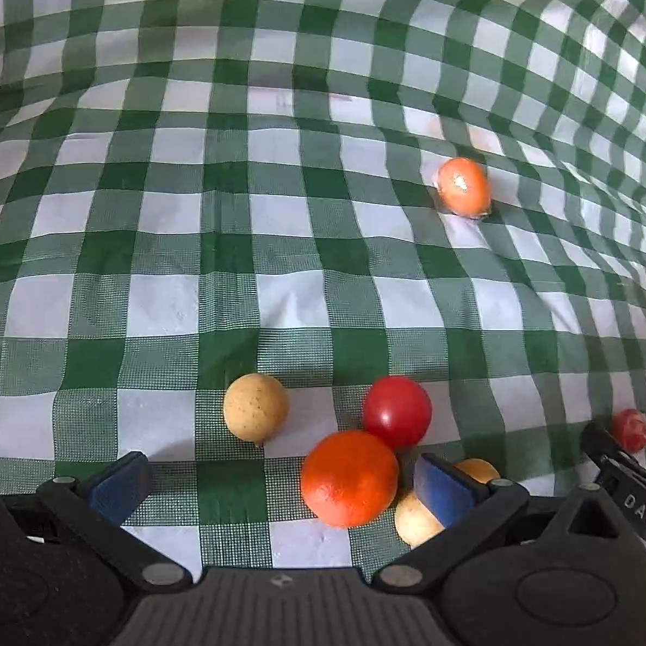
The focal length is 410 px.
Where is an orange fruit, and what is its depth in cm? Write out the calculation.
Location: (348, 480)
Edge pixels: (313, 512), (384, 444)
Apparent span = √((384 − 313)² + (512 − 444)²) = 98 px
Actual span ≈ 3.6 cm
Distance = focal length × actual span ÷ apparent span = 410 × 3.6 ÷ 98 = 15.1 cm
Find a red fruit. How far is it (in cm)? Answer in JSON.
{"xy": [397, 409], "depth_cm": 15.4}
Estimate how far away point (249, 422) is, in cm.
15.1
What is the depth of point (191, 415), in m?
0.160
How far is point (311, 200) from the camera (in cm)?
21.8
